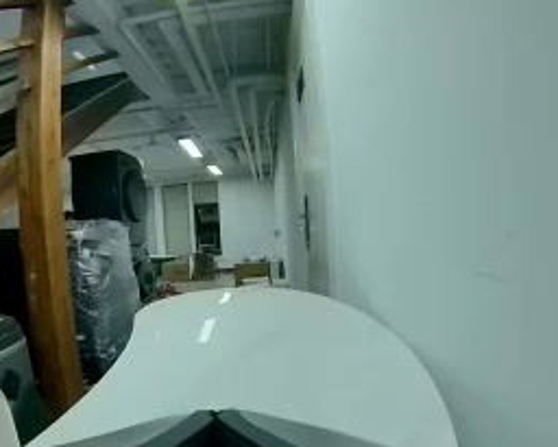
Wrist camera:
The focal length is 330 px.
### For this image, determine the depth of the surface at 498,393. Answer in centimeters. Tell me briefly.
Maybe 31.1cm.

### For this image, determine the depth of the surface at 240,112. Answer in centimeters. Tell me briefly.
Maybe 304.4cm.

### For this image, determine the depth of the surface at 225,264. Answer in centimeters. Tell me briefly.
Maybe 400.6cm.

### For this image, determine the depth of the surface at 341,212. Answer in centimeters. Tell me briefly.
Maybe 106.5cm.

